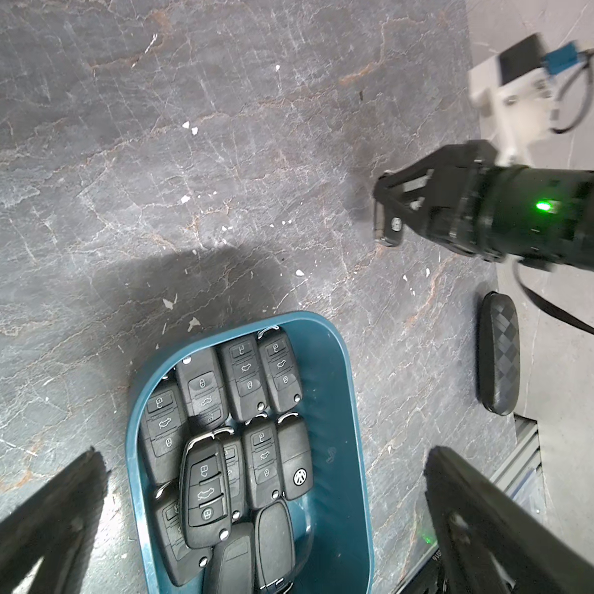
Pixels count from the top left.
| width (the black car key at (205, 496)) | 0.032m. |
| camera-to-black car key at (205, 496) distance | 0.222m. |
